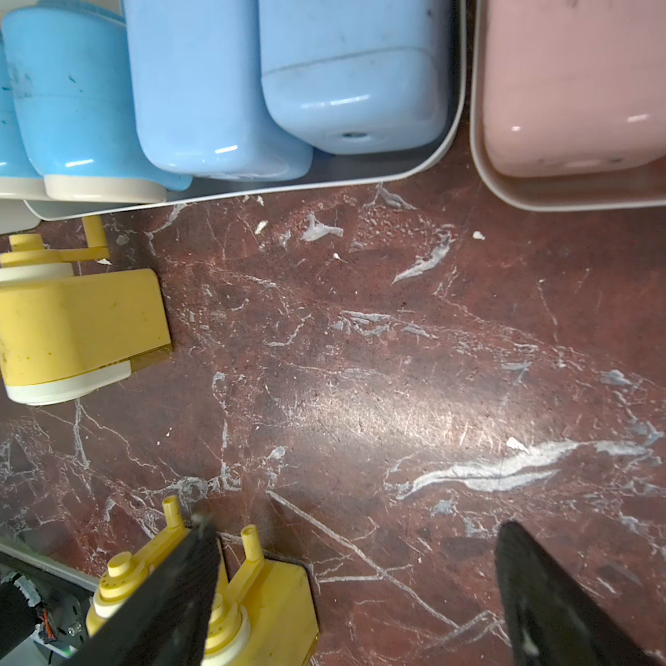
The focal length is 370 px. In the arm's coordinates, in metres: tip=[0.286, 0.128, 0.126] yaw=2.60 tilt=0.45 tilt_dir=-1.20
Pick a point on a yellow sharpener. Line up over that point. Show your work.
Yellow sharpener: pixel (80, 329)
Where the gripper would land: (435, 387)
Gap right in the picture ≈ -0.191 m
Gap up in the picture ≈ 0.025 m
Picture right, in the arm's axes = (cos(yaw), sin(yaw)) = (cos(2.60), sin(2.60)) = (-0.857, 0.516)
Picture up, in the arm's axes = (-sin(yaw), cos(yaw)) = (-0.516, -0.857)
Move = gap right × picture right + gap up × picture up = -0.191 × (-0.857, 0.516) + 0.025 × (-0.516, -0.857) = (0.151, -0.120) m
Target = tip + move = (0.286, 0.128) + (0.151, -0.120) = (0.437, 0.008) m
Length of the move = √(0.151² + (-0.120)²) = 0.193 m
Lined up already (within 0.02 m)? 0.193 ≥ 0.02, so no
